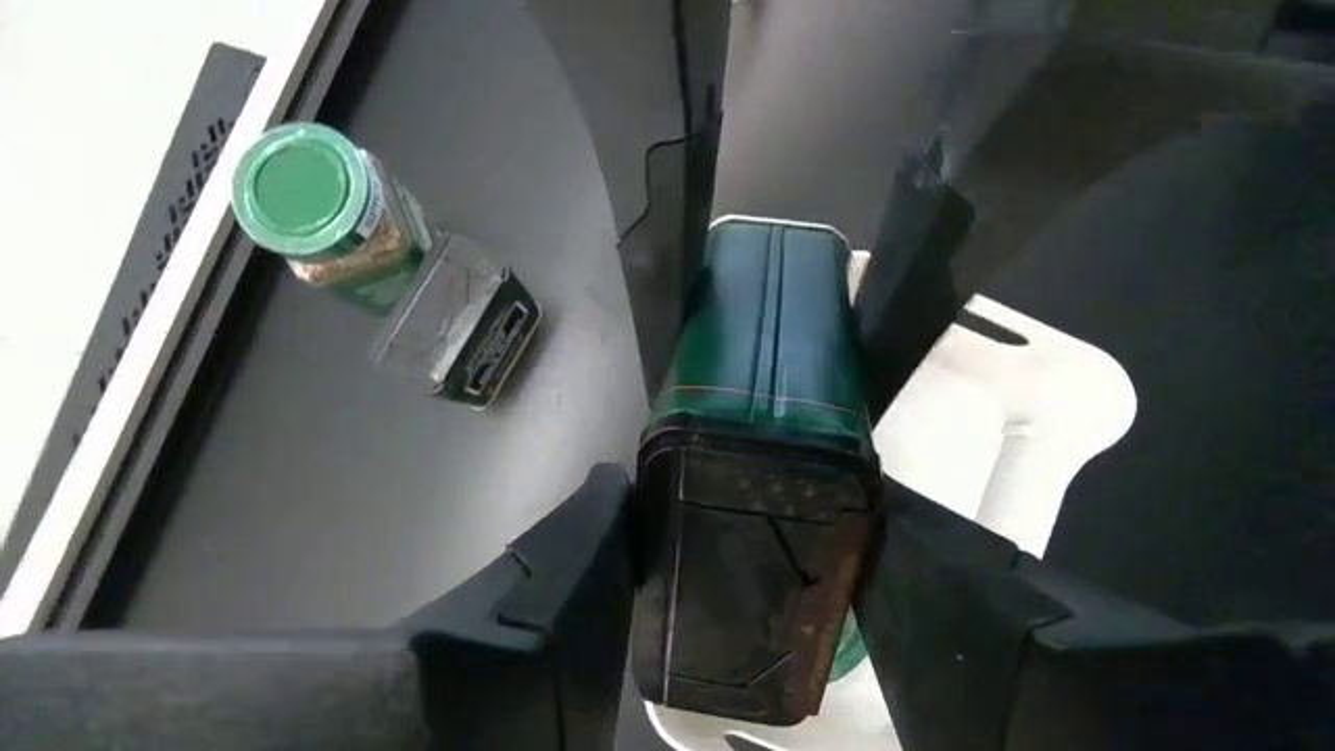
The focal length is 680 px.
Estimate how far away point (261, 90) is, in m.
0.326
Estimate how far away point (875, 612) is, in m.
0.089
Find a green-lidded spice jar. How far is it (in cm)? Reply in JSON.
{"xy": [330, 215], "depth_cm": 22.3}
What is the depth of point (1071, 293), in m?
0.354
